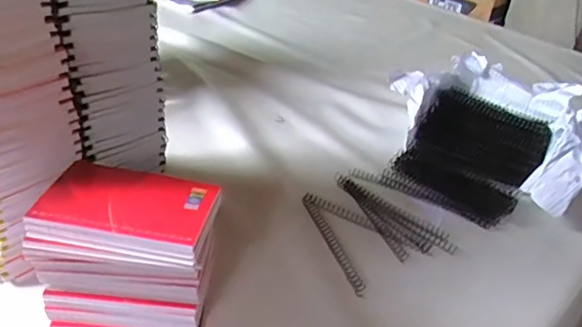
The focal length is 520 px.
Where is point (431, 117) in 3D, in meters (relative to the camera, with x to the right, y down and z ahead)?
(0.204, -0.067, 0.746)

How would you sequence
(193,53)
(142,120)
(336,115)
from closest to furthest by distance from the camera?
(142,120), (336,115), (193,53)

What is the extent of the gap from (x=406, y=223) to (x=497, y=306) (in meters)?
0.133

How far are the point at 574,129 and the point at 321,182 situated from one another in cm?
30.3

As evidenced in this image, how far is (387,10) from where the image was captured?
1.288m

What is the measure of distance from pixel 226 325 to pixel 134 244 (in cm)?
14.1

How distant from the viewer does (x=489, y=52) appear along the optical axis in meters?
1.220

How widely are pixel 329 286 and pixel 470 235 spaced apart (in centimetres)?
19.4

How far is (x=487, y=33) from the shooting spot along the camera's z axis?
1265mm

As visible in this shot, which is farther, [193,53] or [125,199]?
[193,53]

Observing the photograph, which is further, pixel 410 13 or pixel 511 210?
pixel 410 13

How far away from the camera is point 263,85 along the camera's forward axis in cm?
90.0

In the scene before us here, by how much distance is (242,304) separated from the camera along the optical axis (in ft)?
1.627

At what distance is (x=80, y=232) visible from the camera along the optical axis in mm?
383

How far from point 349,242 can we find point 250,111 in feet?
1.043

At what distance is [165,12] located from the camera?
3.767 feet

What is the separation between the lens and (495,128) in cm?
71.0

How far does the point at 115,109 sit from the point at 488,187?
1.556 ft

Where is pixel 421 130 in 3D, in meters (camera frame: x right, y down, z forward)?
(0.187, -0.048, 0.739)

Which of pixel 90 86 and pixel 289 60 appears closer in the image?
pixel 90 86

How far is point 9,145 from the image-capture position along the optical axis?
1.366 ft

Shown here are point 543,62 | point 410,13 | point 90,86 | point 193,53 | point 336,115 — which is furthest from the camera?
point 410,13

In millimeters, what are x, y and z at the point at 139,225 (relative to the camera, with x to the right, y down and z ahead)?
(-114, 47, 389)
